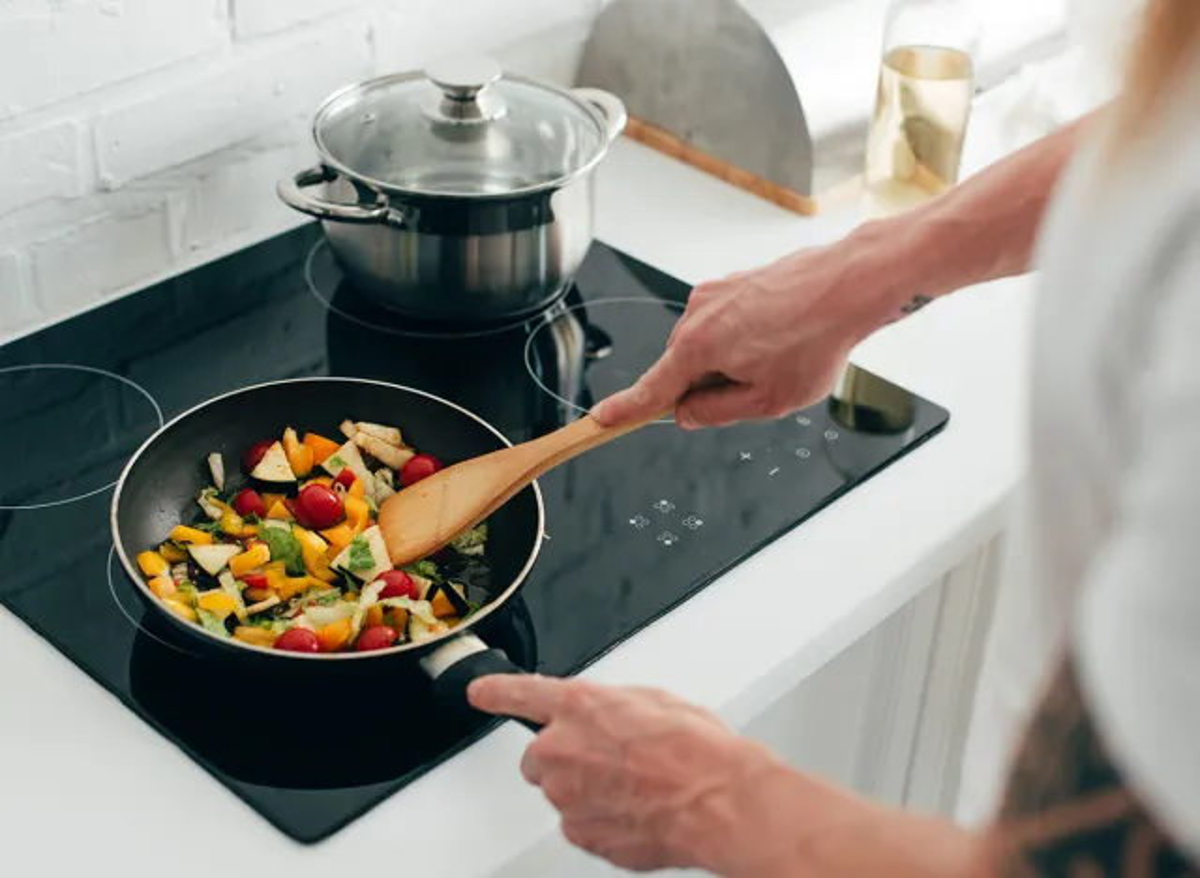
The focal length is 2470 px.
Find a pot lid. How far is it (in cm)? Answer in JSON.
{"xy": [460, 130], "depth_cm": 171.5}
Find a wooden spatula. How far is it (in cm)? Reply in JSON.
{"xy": [480, 486], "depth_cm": 147.5}
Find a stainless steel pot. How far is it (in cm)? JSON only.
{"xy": [460, 186], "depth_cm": 172.9}
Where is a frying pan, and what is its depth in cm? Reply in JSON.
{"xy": [321, 411], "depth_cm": 157.5}
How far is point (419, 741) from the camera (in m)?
1.375
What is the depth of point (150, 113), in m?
1.726
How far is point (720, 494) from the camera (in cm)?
157.5
